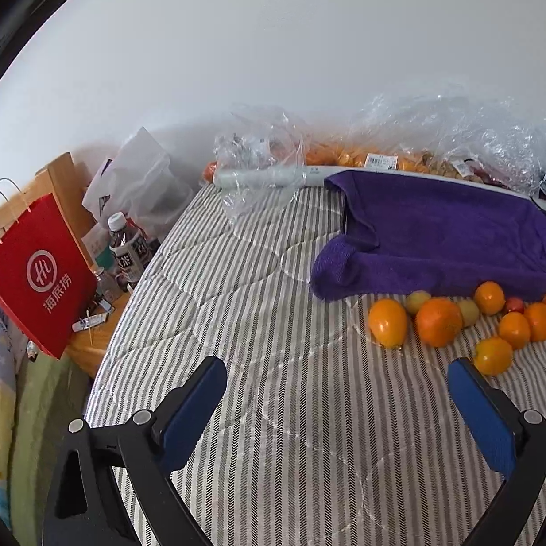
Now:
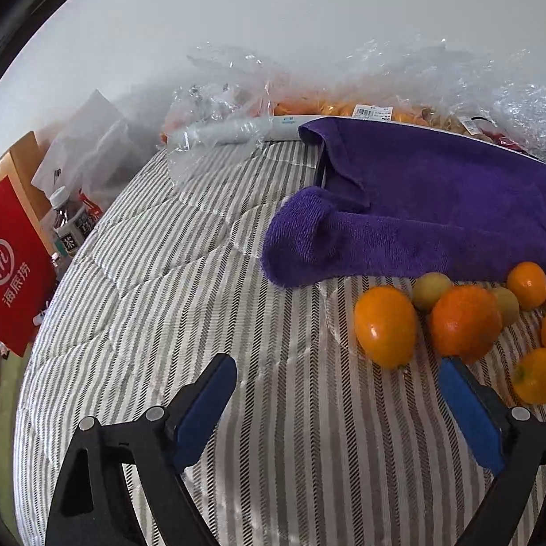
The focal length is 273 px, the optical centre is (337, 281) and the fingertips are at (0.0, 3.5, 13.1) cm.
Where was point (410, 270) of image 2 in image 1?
[406, 290]
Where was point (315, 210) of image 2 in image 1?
[344, 252]
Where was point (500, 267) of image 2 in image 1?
[472, 286]
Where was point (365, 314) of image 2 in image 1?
[375, 316]
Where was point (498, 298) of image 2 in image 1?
[462, 306]
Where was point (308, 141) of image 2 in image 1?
[330, 189]
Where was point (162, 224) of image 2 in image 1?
[224, 253]
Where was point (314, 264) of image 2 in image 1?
[344, 286]
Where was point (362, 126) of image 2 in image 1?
[373, 178]
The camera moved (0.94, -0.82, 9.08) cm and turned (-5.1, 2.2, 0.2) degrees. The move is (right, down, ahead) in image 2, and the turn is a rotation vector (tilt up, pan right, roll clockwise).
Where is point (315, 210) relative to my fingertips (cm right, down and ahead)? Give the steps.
Match in image 1: (344, 252)
Lens distortion: too large to triangulate
Depth ≈ 14.8 cm
Right of the camera ≈ -1.3 cm
Down from the camera ≈ -4.0 cm
Offset = (right, down, depth) - fingertips = (-1.3, -4.0, 14.8) - (0.0, 3.5, 13.1) = (-1.3, -7.5, 1.7) cm
Would the fingertips close on that exact spot? no
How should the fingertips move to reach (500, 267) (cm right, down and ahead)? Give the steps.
Match in image 1: (472, 286)
Lens distortion: too large to triangulate
Depth ≈ 16.3 cm
Right of the camera ≈ 11.1 cm
Down from the camera ≈ -1.0 cm
Offset = (right, down, depth) - fingertips = (11.1, -1.0, 16.3) - (0.0, 3.5, 13.1) = (11.1, -4.5, 3.2) cm
Would the fingertips close on that exact spot? no
